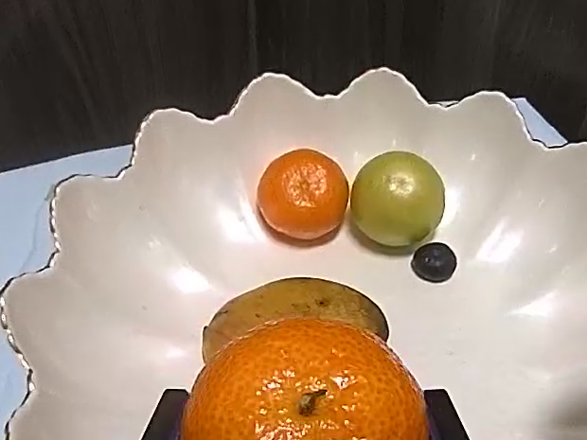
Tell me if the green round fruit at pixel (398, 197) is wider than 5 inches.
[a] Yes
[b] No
[b]
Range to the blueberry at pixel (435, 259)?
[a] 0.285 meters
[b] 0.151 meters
[a]
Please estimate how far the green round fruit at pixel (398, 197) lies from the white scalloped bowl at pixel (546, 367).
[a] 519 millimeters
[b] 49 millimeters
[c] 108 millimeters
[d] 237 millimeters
[c]
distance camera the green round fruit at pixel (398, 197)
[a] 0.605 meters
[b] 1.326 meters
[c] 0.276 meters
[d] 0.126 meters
[c]
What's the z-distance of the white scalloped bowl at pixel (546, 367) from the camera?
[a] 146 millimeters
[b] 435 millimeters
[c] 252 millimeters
[c]
